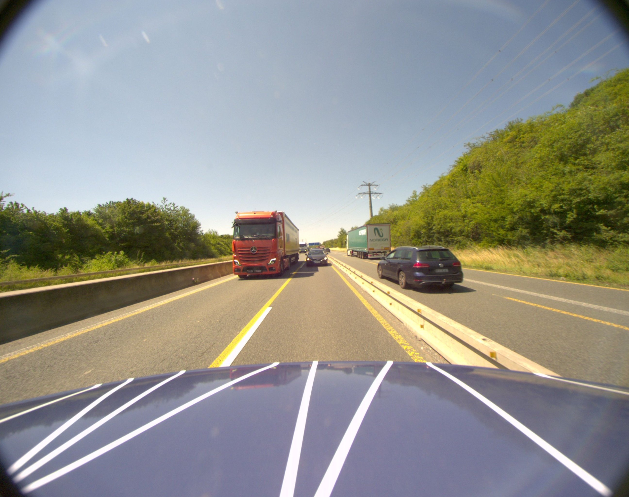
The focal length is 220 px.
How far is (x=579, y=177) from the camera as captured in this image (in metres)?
11.9

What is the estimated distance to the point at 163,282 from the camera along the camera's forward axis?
29.3 feet

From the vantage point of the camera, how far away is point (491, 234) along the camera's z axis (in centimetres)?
1493

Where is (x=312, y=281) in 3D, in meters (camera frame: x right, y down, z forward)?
(-0.17, 1.51, 10.90)

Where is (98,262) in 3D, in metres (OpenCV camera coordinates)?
(-27.42, 1.47, 27.95)

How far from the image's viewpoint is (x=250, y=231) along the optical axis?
13591 millimetres

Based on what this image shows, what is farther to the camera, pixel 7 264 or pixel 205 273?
pixel 7 264

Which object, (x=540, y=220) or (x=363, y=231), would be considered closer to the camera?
(x=540, y=220)

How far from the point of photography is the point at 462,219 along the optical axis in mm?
19070

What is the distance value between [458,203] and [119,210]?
166 ft

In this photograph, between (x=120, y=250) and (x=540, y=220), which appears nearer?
(x=540, y=220)

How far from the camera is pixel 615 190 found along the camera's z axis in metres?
9.34

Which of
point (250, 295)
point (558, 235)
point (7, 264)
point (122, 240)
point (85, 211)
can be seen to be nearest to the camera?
point (250, 295)

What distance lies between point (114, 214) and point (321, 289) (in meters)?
46.1

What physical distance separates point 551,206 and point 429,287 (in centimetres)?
1129

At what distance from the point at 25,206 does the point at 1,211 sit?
2.69 meters

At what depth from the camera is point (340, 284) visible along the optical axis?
995 cm

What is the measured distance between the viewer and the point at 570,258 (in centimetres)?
1063

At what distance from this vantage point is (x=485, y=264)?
4835 mm

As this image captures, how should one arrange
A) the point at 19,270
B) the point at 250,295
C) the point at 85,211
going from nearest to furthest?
1. the point at 250,295
2. the point at 19,270
3. the point at 85,211

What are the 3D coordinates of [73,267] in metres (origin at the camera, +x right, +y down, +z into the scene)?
(-27.59, 1.92, 25.13)

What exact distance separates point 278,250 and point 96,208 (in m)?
41.5

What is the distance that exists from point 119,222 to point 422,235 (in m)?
46.6
